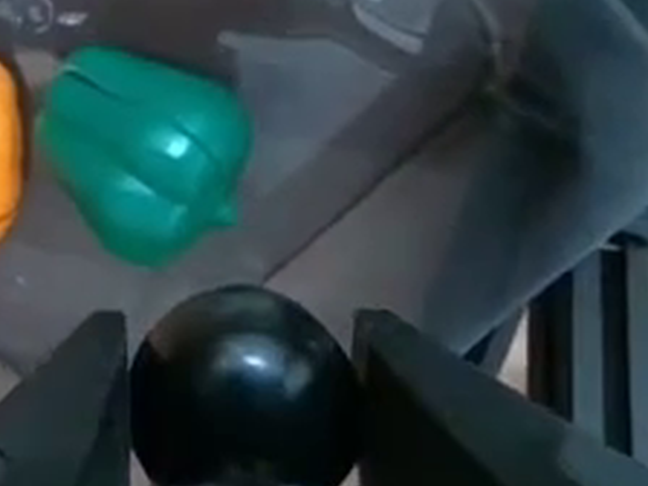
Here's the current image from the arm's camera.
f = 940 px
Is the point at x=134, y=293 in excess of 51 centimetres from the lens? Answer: No.
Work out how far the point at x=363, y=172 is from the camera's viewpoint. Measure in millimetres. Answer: 279
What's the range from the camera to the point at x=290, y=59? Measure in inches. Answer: 10.4
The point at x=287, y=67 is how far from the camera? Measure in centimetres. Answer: 26.5
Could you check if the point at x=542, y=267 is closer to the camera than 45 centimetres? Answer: Yes.
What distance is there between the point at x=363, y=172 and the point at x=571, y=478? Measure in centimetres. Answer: 21.2
